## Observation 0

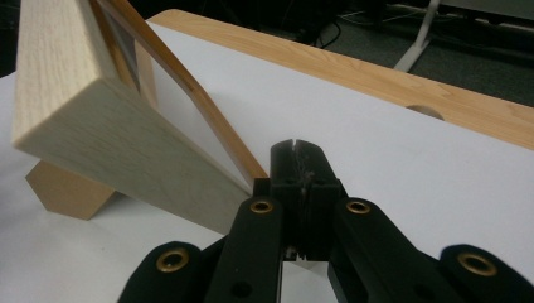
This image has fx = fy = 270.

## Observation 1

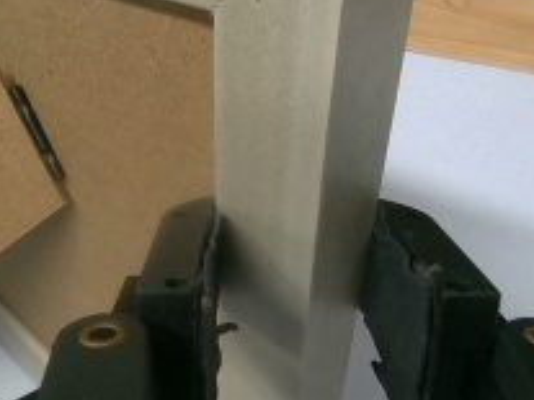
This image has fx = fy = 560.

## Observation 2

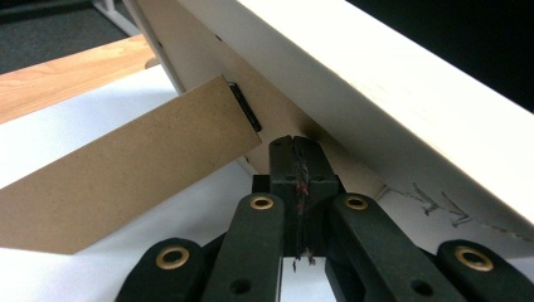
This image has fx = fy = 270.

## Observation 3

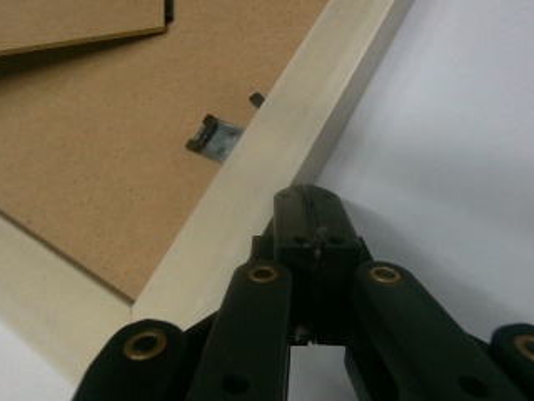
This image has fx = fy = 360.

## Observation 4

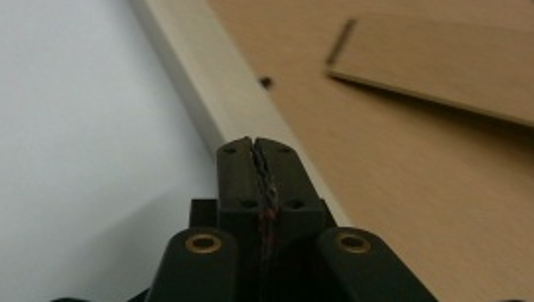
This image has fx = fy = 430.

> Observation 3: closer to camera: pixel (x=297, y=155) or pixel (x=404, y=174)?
pixel (x=297, y=155)
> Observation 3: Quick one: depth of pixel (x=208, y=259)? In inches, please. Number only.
3.6
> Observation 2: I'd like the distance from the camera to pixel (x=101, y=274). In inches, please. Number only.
7.3
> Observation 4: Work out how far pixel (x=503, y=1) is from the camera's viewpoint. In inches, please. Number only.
9.6
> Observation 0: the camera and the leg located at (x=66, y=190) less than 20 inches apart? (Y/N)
Y
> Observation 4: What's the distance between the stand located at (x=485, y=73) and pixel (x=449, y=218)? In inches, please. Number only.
2.5
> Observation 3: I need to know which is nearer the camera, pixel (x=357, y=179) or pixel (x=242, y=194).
pixel (x=242, y=194)
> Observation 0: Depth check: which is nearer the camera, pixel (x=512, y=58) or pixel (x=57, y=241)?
pixel (x=57, y=241)
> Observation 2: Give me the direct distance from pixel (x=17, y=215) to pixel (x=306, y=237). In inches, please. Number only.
6.3
